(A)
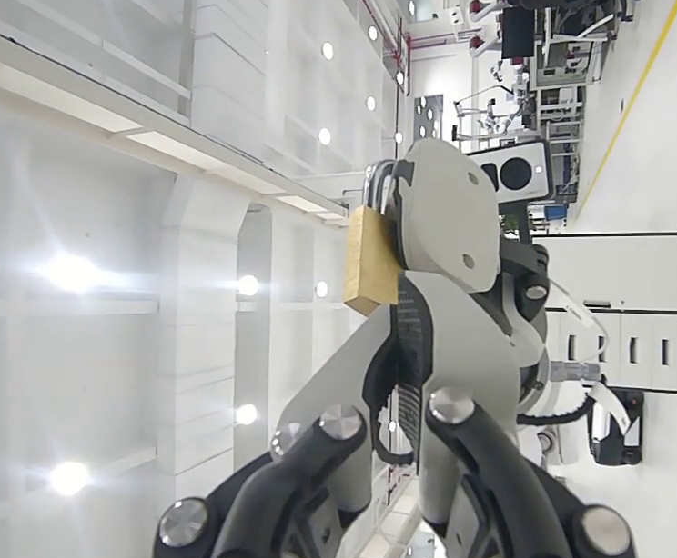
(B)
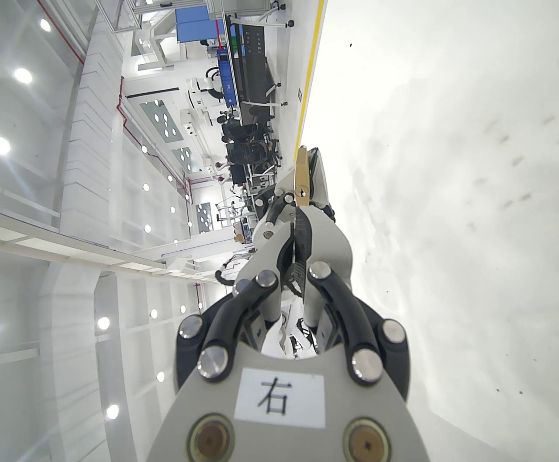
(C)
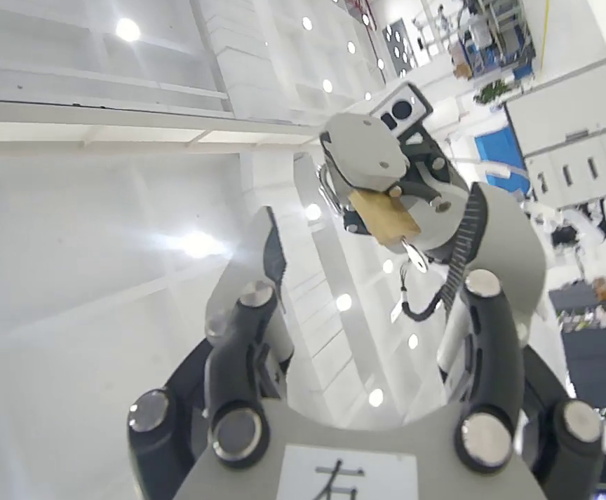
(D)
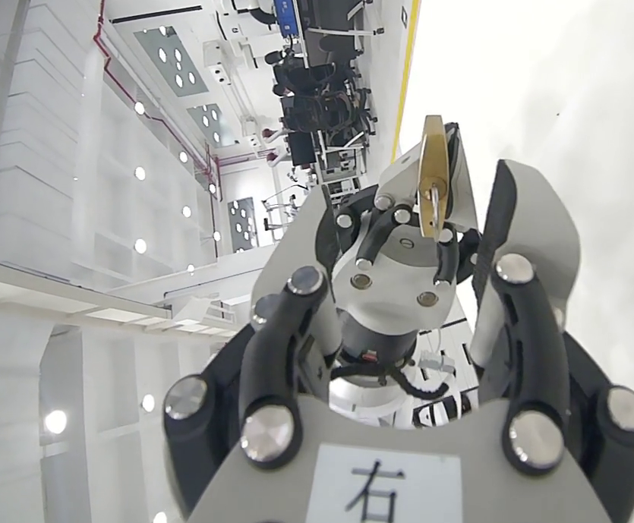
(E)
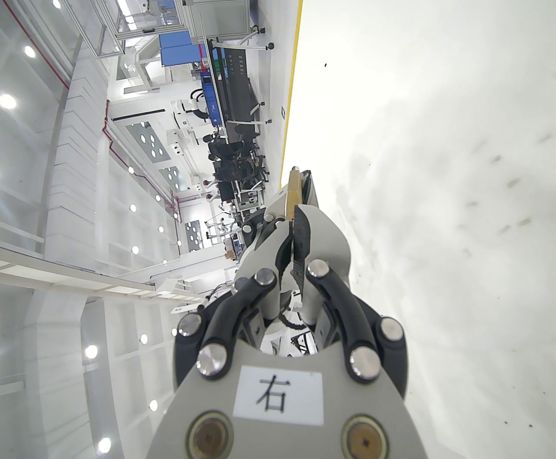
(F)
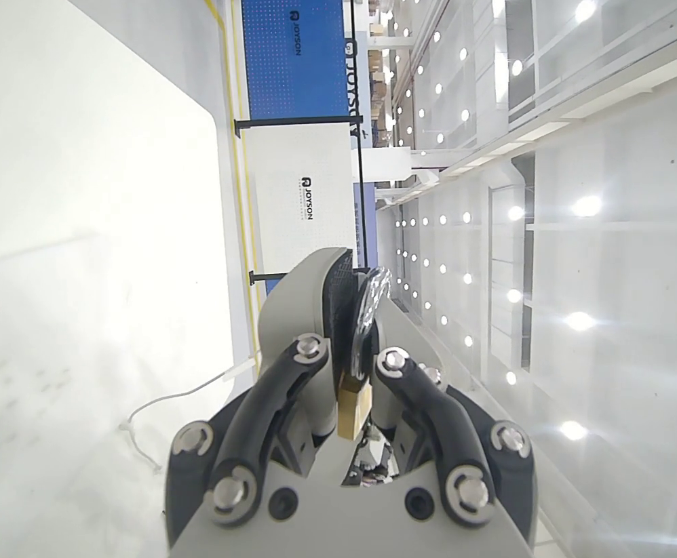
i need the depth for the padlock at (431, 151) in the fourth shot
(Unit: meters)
Approx. 0.15 metres.
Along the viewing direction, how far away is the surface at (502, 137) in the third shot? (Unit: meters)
Approx. 1.95 metres.
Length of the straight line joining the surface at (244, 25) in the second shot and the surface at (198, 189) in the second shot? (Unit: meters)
Approx. 5.06 metres.
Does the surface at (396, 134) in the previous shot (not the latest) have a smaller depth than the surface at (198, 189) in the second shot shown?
Yes.
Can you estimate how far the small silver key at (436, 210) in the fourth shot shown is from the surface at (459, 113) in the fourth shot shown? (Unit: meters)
Approx. 0.24 metres.
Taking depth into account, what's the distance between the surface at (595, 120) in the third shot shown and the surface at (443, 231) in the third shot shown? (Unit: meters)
Approx. 2.06 metres.
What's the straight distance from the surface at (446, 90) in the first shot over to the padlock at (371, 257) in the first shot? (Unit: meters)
Approx. 6.82 metres.
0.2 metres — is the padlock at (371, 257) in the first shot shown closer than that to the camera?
Yes.
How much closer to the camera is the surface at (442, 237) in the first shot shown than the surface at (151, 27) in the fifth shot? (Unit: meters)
1.95 metres.
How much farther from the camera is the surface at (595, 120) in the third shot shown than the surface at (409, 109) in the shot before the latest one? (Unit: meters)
1.35 metres.
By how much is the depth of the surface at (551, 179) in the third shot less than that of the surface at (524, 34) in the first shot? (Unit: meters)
2.27 metres.
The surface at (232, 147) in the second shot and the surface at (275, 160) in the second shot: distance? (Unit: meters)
Approx. 0.93 metres.
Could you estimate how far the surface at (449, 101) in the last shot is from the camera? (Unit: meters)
Approx. 8.85 metres.
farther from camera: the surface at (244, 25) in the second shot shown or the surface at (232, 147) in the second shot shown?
The surface at (232, 147) in the second shot shown.
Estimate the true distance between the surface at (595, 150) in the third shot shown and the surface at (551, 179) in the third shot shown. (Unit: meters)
Approx. 0.27 metres.
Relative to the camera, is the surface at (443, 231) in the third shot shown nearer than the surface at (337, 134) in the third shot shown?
No.
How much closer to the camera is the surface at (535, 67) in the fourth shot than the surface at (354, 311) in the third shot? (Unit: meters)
5.23 metres.
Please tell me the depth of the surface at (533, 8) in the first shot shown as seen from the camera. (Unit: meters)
Approx. 3.49 metres.
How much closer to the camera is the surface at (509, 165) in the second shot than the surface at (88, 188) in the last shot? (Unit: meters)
0.19 metres.
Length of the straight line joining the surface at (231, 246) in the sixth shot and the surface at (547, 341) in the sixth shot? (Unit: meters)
Approx. 7.47 metres.
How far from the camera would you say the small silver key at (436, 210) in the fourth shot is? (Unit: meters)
Approx. 0.15 metres.
